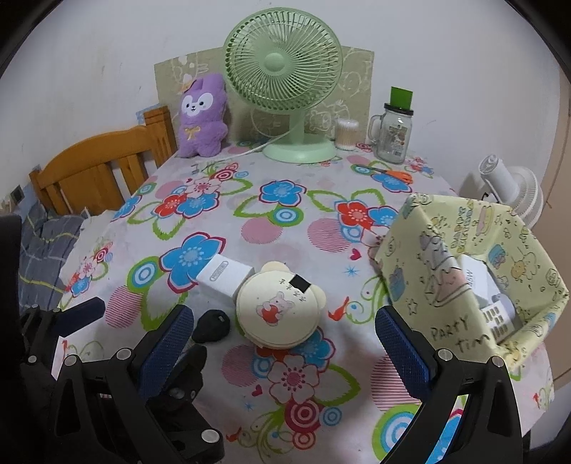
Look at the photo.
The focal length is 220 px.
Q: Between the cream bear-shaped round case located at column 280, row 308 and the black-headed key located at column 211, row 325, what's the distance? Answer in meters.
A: I get 0.066 meters.
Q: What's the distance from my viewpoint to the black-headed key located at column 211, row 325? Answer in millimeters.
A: 183 millimeters from the camera.
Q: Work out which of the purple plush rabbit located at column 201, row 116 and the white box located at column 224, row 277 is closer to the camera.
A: the white box
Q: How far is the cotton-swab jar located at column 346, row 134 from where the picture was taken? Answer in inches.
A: It's 18.7 inches away.
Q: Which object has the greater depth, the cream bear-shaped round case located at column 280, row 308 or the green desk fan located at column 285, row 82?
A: My answer is the green desk fan.
